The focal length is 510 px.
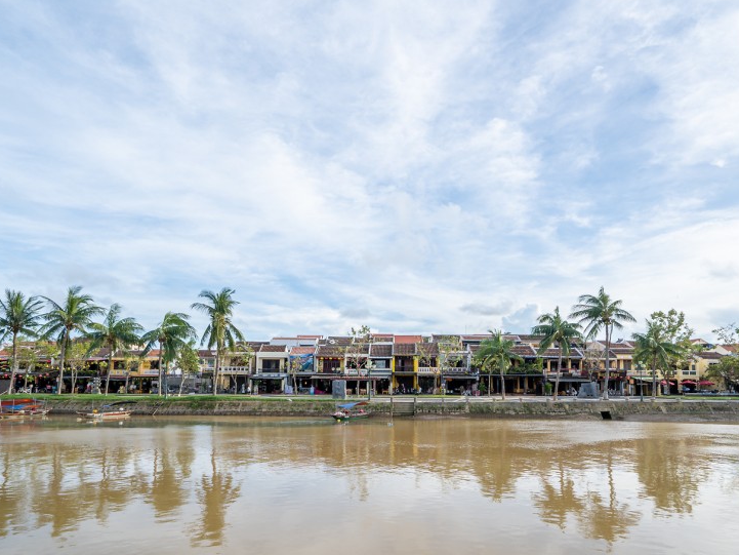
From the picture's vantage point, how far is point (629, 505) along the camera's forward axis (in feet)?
43.4

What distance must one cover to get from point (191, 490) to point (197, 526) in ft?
13.5

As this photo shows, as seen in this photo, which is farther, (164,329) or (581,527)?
(164,329)

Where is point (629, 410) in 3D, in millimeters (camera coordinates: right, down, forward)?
(22484, 11584, 42656)

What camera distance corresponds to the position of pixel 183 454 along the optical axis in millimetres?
22885

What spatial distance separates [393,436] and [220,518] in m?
19.2

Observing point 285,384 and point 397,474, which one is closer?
point 397,474

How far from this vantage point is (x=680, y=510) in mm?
12613

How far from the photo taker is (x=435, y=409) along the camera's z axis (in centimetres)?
4421

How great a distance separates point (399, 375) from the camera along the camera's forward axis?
6460 centimetres

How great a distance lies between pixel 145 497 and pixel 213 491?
6.13 ft

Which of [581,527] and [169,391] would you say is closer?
[581,527]

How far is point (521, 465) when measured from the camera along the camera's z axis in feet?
63.1

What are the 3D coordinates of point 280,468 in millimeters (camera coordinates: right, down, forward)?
(-3334, 7226, 19124)

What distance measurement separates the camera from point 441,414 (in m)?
43.4

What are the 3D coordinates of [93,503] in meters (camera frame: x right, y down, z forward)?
(-7.53, 6.22, 14.11)

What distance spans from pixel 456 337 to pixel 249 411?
101 ft

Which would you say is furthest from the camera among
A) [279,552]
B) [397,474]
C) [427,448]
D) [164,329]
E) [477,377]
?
[477,377]

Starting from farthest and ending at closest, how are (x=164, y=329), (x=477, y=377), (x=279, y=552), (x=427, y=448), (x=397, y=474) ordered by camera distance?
(x=477, y=377) > (x=164, y=329) > (x=427, y=448) > (x=397, y=474) > (x=279, y=552)

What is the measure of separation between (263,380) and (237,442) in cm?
3938

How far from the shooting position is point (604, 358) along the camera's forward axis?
61477 millimetres

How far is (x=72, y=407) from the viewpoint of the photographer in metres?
47.6

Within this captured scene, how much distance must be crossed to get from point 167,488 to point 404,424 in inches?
987
